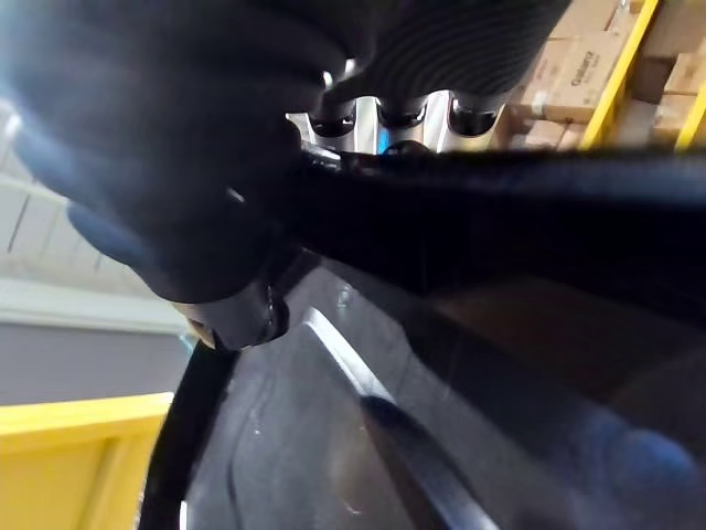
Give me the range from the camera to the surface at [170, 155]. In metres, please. 0.05
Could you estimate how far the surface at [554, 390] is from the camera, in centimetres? 6
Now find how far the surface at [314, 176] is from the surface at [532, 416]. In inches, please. 3
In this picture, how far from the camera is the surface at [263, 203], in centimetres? 6
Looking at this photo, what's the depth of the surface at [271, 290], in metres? 0.09
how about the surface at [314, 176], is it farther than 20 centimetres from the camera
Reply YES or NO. NO.
